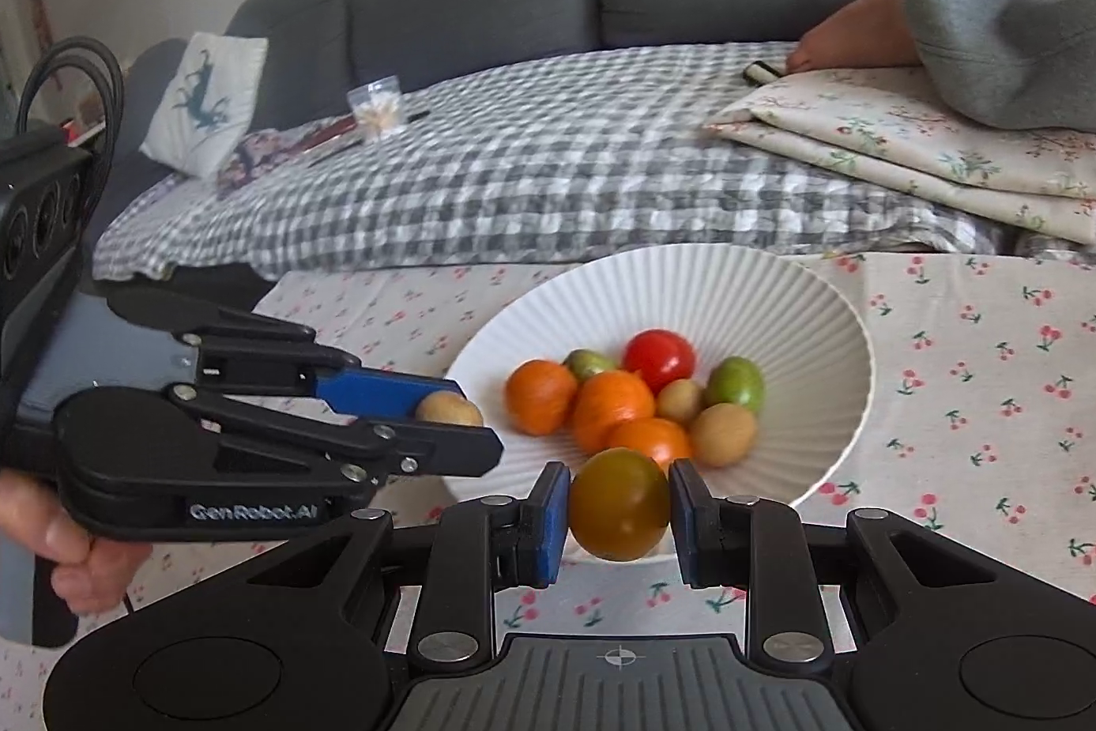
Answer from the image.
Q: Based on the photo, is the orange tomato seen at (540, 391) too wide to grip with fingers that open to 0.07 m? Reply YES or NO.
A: NO.
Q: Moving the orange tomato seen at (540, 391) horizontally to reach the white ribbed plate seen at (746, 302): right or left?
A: Right.
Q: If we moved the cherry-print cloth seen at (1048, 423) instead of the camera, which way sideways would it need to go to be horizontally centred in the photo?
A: Left.
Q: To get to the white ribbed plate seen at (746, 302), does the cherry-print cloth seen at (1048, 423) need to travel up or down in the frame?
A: Up.
